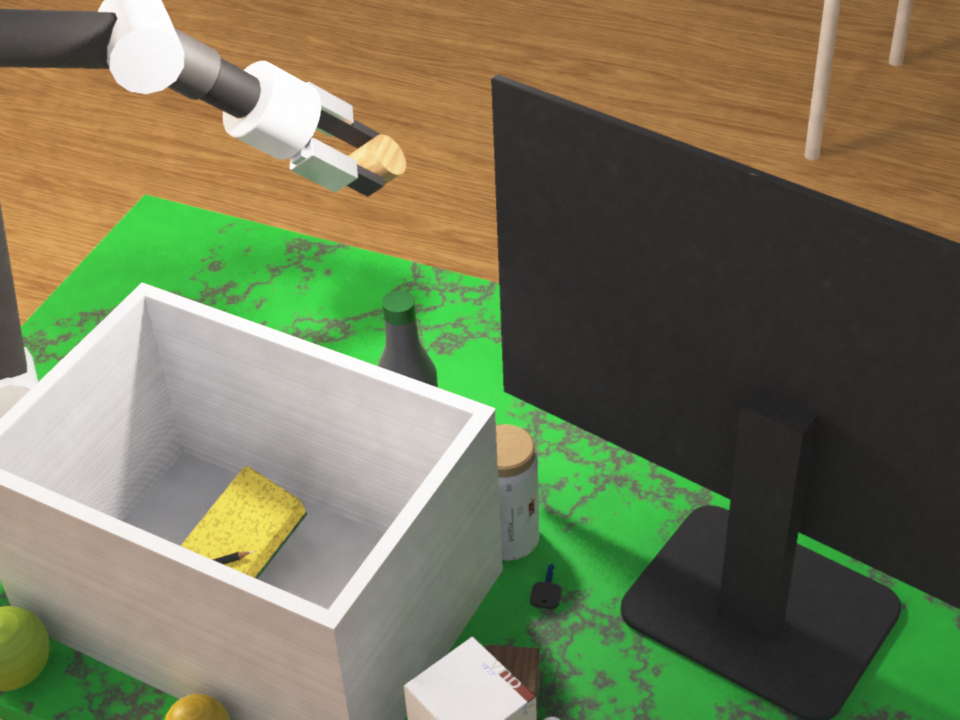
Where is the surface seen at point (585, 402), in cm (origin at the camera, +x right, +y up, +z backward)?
(9.6, -3.8, -140.0)

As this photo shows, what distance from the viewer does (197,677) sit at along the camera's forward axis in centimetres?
134.0

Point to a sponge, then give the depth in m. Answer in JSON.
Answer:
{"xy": [247, 523], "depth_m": 1.439}

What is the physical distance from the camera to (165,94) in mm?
3183

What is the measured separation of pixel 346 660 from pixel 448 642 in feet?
0.70

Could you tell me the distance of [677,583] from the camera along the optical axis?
1448mm

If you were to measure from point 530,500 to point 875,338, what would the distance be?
0.41 m

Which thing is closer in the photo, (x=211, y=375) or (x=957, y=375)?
(x=957, y=375)

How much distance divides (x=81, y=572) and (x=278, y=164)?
1.76m

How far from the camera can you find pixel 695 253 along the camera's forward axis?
3.949ft

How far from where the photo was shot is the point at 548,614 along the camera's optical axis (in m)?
1.44

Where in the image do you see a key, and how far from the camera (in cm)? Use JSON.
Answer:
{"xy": [546, 592], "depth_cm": 145.4}

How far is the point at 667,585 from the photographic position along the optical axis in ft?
4.75

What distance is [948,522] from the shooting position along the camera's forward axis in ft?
3.97

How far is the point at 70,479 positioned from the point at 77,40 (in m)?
0.41

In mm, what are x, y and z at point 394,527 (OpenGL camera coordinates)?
(-68, -134, -1237)

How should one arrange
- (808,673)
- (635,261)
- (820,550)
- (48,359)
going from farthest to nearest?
(48,359) > (820,550) > (808,673) > (635,261)

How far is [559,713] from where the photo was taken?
4.468ft

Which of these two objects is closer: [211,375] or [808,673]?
[808,673]
